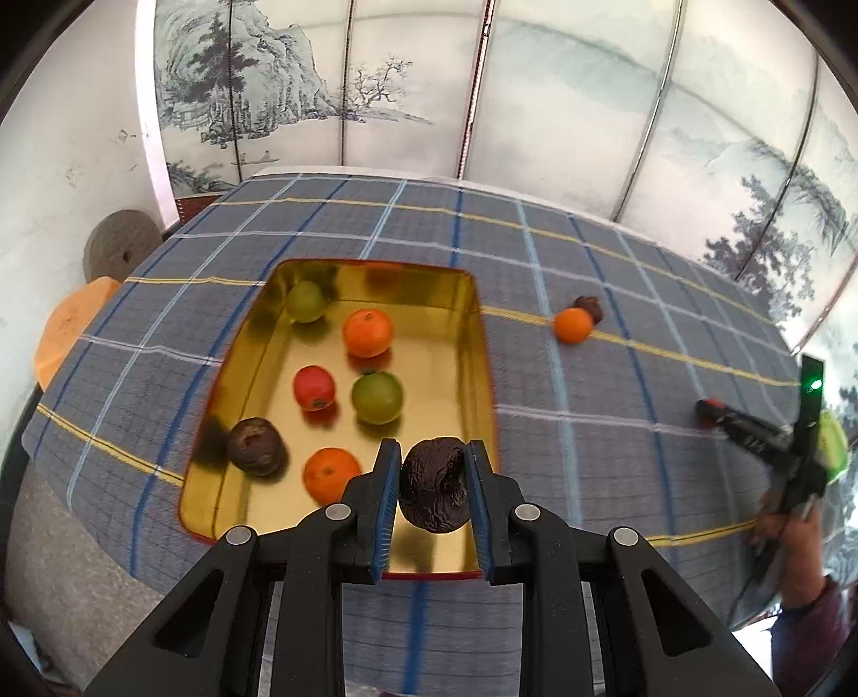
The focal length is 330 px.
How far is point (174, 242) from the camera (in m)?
0.364
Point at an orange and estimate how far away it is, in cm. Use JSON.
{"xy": [368, 330], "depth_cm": 24.9}
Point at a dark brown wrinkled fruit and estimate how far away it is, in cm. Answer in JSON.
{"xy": [433, 495], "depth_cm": 11.2}
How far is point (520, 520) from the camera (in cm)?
7.0
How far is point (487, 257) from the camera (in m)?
0.390
